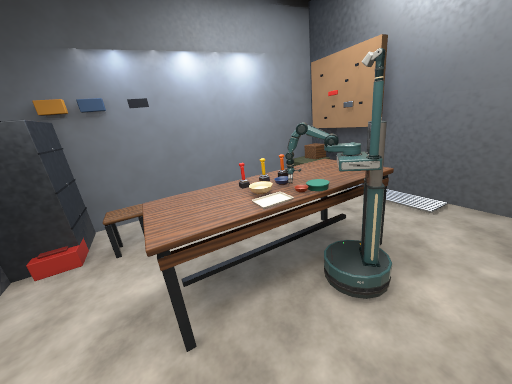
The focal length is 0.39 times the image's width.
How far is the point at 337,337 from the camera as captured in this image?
1444 mm

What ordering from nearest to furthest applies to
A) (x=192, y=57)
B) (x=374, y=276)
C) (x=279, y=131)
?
1. (x=374, y=276)
2. (x=192, y=57)
3. (x=279, y=131)

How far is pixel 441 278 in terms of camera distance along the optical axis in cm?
181.5

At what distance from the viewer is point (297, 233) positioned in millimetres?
2279

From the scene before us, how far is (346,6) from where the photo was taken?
11.931ft

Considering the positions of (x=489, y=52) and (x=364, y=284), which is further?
(x=489, y=52)

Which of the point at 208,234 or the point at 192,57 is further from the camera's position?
the point at 192,57

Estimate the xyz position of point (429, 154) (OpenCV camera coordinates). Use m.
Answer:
(2.515, -0.544, 3.113)

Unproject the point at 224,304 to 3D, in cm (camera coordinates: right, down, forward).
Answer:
(-26.6, 95.0, 181.2)

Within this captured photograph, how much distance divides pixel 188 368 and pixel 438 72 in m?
4.14

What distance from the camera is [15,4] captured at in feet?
8.35

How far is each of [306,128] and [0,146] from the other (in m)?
2.98

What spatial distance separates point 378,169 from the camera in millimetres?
1393

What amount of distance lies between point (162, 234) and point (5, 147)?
2251mm

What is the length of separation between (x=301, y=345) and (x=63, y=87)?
407.0cm

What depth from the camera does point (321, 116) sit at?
451.8 centimetres

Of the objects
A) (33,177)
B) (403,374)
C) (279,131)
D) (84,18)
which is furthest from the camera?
(279,131)

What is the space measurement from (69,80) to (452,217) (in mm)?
5337

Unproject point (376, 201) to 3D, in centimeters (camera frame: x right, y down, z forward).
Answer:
(85.9, 6.8, 153.1)

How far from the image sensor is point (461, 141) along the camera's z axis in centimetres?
276.8

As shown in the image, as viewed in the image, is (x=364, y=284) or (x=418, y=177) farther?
(x=418, y=177)

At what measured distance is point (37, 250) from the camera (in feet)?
8.11

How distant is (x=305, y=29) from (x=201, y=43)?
2257 mm
